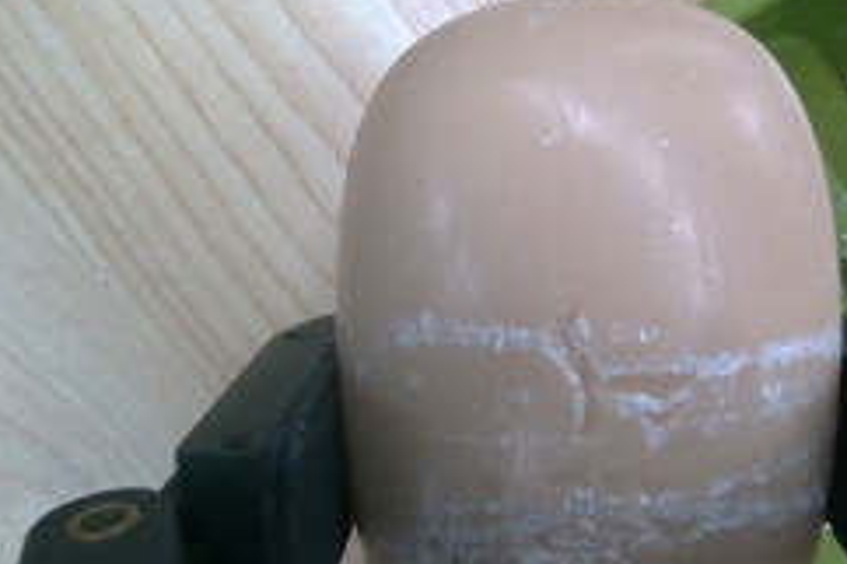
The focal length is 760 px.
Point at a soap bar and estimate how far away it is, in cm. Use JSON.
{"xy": [589, 289], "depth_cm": 7.1}
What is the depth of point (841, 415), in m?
0.087
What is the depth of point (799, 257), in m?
0.078
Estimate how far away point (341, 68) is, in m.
0.169
